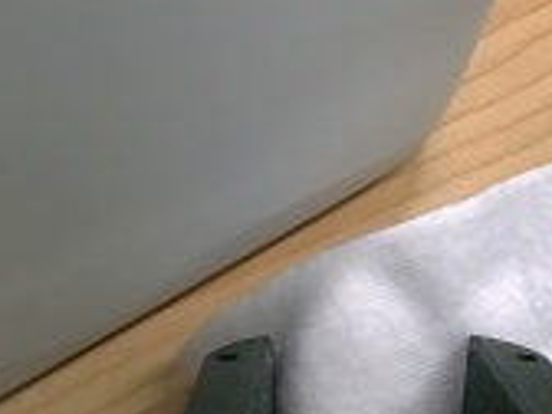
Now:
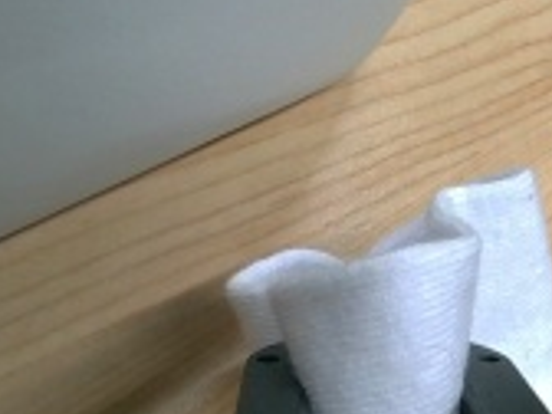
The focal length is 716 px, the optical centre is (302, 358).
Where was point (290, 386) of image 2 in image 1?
moved
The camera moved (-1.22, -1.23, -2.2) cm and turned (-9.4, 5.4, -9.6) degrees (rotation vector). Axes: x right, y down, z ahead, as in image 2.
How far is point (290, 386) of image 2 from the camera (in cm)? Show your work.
In image 1: it moved, so can't triangulate
Depth ≈ 9.1 cm
